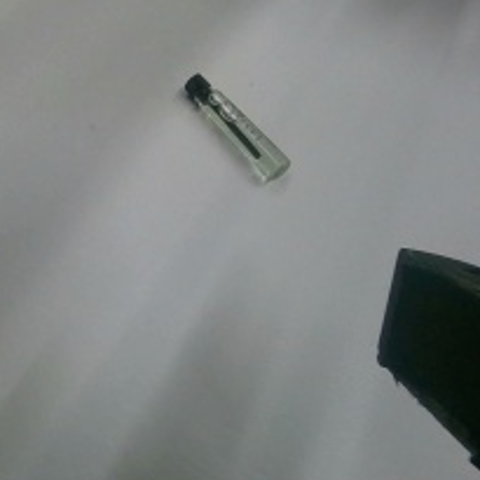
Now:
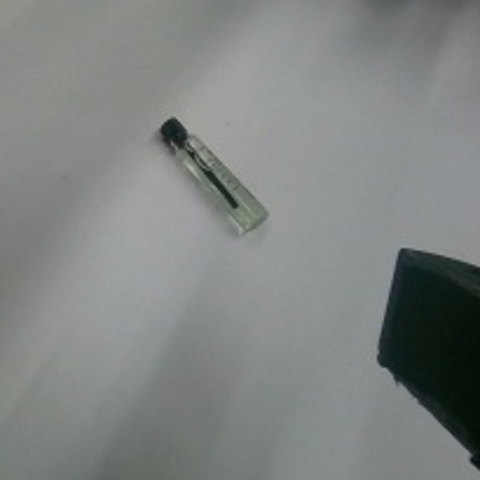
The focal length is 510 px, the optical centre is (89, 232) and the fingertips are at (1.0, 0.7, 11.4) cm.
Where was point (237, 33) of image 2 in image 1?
[259, 1]
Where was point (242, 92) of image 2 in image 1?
[264, 54]
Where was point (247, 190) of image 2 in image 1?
[269, 140]
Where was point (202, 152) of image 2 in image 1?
[226, 106]
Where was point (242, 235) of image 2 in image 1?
[265, 183]
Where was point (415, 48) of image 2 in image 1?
[433, 15]
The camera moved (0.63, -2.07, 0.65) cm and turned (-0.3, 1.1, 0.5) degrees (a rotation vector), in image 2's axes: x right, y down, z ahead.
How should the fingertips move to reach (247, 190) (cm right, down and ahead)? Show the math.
Same point in image 1: (269, 140)
Lens distortion: small
With the camera's turn undone = (269, 140) rotated by (0.3, -1.1, -0.5) degrees = (257, 136)
Shift in y = 136 − 190 = -54 px
Pixels from centre = 136 − 232 = -96 px
Depth = (focal length × move down − pixels from centre × move ahead) ÷ shift = (510 × (-2.07) − (-96) × 0.65) ÷ (-54) = (-1055.7 − (-62.4)) ÷ (-54) = -993.3 ÷ (-54) = 18.4 cm
Right of the camera = (x − centre x) × depth ÷ focal length = (247 − 89) × 18.4 ÷ 510 = 5.7 cm
Down from the camera = (y − centre y) × depth ÷ focal length = (190 − 232) × 18.4 ÷ 510 = -1.5 cm
From the fingertips = (right, down, depth) − fingertips = (5.7, -1.5, 18.4) − (1.0, 0.7, 11.4) = (4.7, -2.2, 7.0) cm
Between the fingers? no
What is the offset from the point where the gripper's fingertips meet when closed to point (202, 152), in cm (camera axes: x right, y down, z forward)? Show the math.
Same point in image 1: (226, 106)
Lens distortion: small
With the camera's turn undone = (226, 106) rotated by (0.3, -1.1, -0.5) degrees = (215, 103)
Shift in y = 103 − 152 = -49 px
Pixels from centre = 103 − 232 = -129 px
Depth = (focal length × move down − pixels from centre × move ahead) ÷ shift = (510 × (-2.07) − (-129) × 0.65) ÷ (-49) = (-1055.7 − (-83.85)) ÷ (-49) = -971.85 ÷ (-49) = 19.8 cm
Right of the camera = (x − centre x) × depth ÷ focal length = (202 − 89) × 19.8 ÷ 510 = 4.4 cm
Down from the camera = (y − centre y) × depth ÷ focal length = (152 − 232) × 19.8 ÷ 510 = -3.1 cm
From the fingertips = (right, down, depth) − fingertips = (4.4, -3.1, 19.8) − (1.0, 0.7, 11.4) = (3.4, -3.8, 8.4) cm
Between the fingers? no
